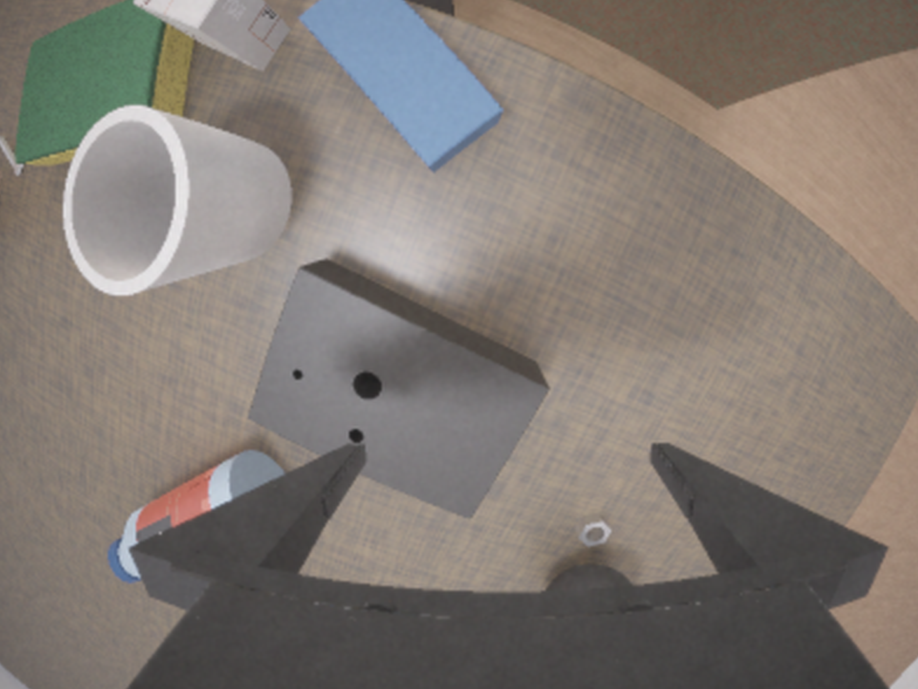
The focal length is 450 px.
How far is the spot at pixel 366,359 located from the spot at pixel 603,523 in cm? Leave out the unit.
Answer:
15
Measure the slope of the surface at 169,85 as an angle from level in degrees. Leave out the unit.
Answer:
89
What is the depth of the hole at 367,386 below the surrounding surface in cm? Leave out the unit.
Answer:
2
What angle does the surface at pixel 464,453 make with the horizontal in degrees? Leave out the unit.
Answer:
0
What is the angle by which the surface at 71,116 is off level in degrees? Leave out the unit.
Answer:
0
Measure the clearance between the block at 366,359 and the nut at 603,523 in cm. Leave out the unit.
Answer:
7
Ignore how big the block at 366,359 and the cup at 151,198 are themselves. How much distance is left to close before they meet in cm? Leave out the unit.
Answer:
2
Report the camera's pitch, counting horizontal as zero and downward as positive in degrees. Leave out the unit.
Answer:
74
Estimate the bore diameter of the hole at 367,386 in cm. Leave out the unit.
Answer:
1
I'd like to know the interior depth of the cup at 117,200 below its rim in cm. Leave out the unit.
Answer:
7
